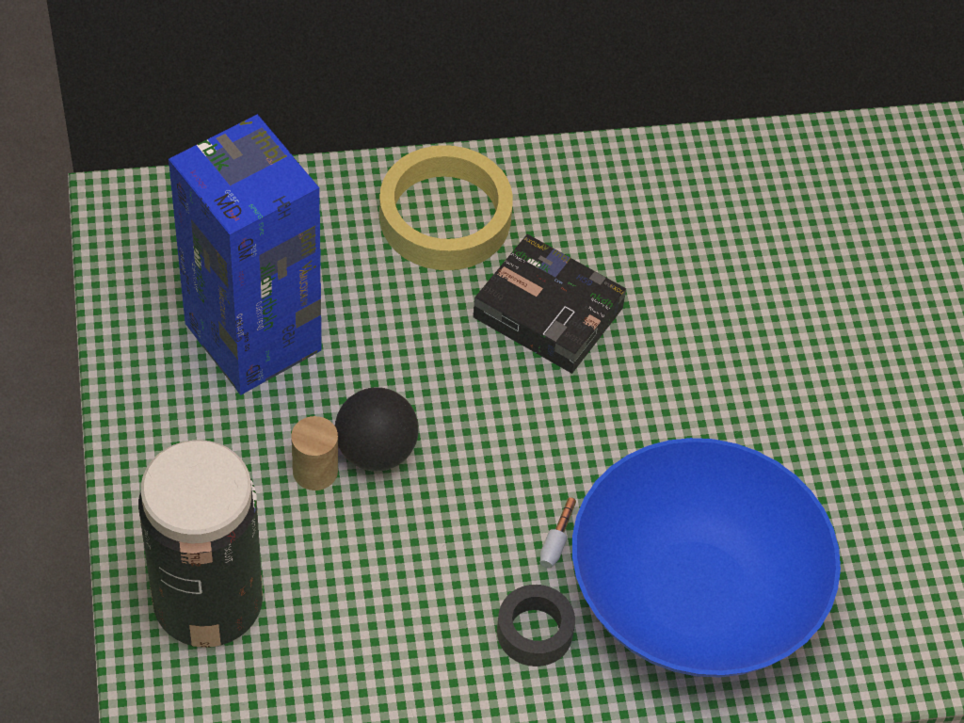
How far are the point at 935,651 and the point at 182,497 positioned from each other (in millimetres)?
508

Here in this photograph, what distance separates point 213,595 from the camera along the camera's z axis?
55.28 inches

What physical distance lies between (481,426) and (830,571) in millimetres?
265

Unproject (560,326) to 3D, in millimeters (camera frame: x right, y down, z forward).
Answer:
(55, -25, 1590)

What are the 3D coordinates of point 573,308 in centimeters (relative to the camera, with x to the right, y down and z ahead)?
(6.5, -3.7, 159.9)

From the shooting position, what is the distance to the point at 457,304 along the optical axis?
5.341ft

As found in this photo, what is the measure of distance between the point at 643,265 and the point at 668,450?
194 mm

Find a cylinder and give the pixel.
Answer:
[314,453]

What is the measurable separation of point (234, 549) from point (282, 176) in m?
0.245

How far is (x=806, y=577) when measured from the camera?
58.61 inches

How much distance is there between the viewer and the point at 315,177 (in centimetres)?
168.5

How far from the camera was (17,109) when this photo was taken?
2834mm

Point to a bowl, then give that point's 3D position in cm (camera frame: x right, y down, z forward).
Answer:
[705,556], at (15.0, 13.1, 151.8)

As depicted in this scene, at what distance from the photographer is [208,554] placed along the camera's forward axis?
136.0 centimetres

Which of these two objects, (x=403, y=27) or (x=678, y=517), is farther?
(x=403, y=27)

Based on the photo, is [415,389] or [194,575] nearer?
[194,575]

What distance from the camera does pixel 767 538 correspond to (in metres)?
1.517

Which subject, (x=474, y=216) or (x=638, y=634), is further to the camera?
(x=474, y=216)

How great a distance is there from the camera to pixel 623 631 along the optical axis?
146.5 cm
